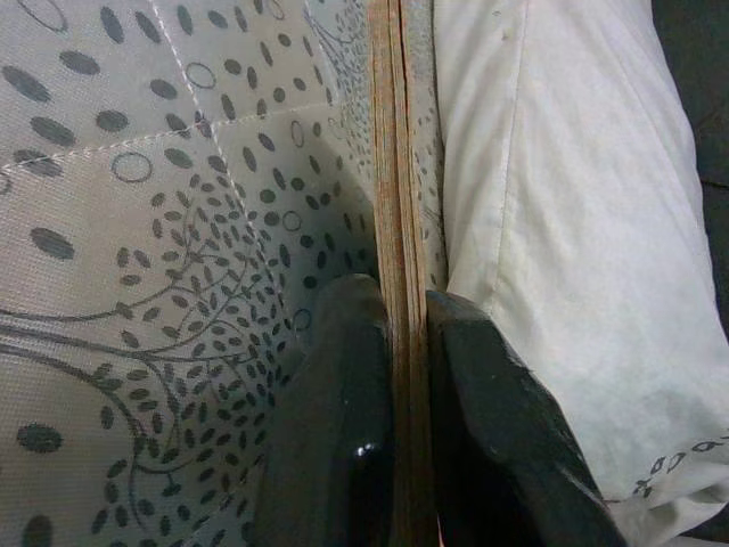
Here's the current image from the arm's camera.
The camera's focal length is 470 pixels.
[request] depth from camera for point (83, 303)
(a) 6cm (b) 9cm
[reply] b
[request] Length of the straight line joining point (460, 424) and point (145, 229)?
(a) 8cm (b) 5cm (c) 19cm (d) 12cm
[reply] a
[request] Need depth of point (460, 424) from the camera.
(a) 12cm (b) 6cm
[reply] b
